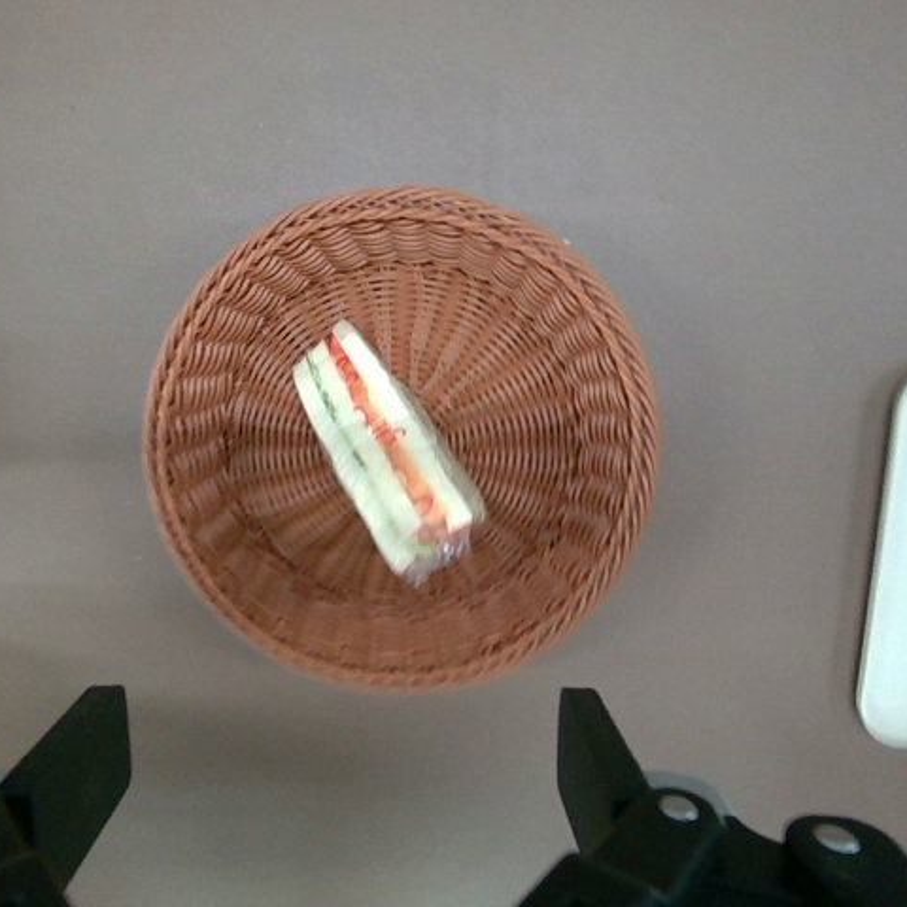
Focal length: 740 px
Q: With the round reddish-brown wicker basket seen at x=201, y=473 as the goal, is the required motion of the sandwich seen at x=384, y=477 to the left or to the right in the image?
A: left
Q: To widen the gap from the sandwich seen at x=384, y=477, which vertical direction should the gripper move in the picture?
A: down
